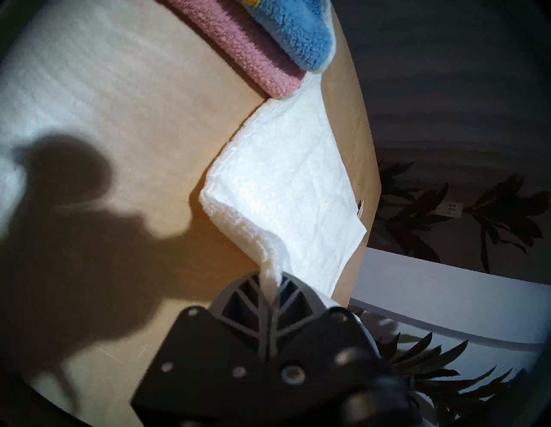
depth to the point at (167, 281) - 0.140 metres.
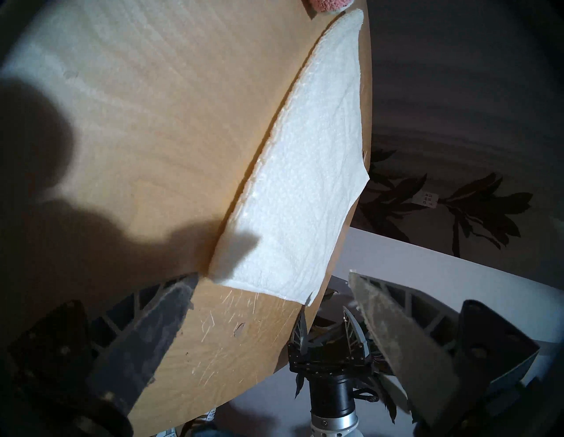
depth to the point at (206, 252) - 0.133 metres.
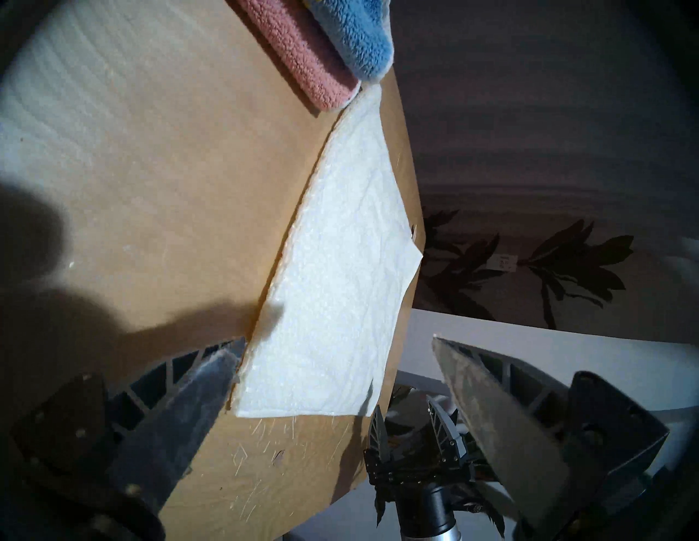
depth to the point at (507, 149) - 0.917 metres.
